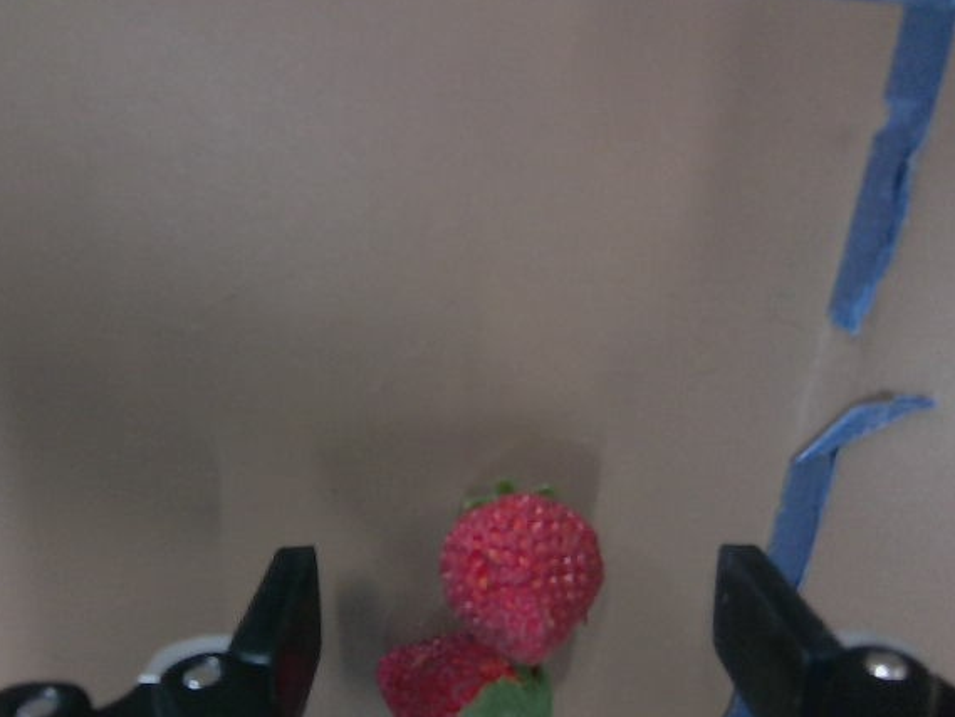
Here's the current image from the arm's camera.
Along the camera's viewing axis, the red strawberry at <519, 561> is 5.6 inches out.
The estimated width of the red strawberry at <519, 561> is 1.1 inches.
